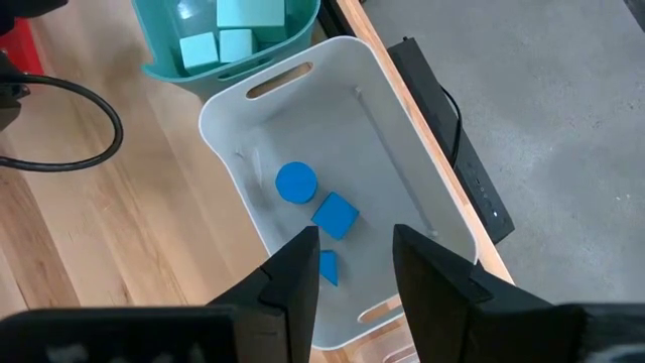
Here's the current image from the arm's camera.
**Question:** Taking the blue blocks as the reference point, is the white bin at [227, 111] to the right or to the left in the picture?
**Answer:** left

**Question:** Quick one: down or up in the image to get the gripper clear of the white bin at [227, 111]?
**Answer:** down

